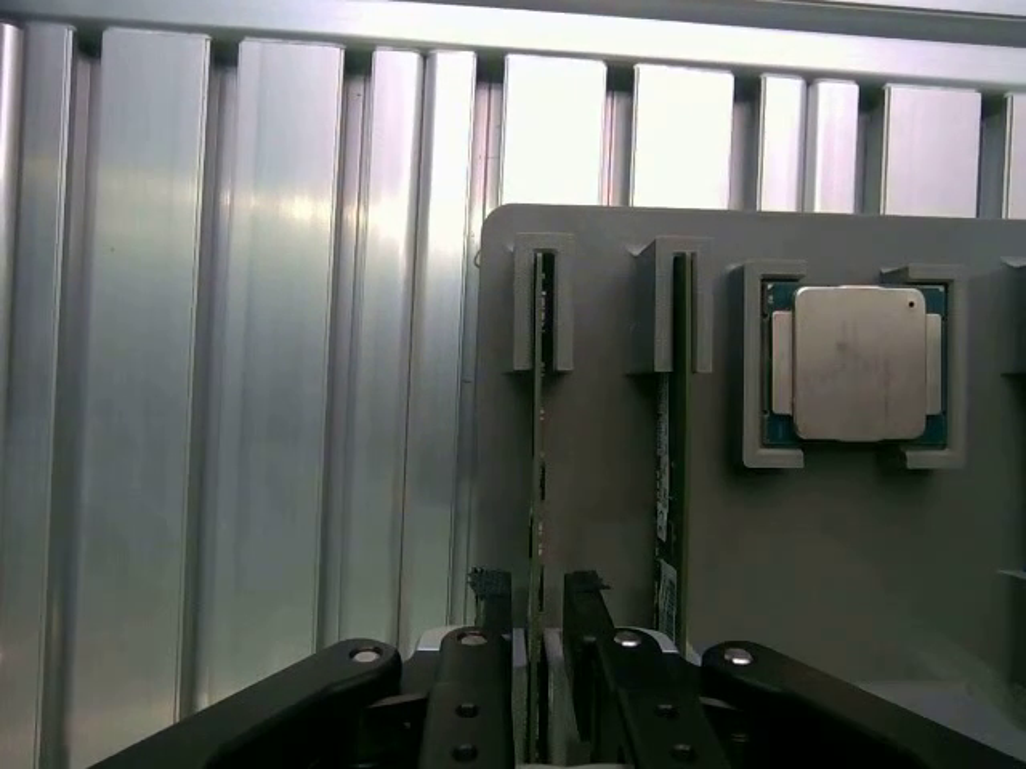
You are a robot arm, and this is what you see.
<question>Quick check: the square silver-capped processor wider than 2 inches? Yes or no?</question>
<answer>No</answer>
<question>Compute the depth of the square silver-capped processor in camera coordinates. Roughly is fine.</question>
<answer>~7 inches</answer>
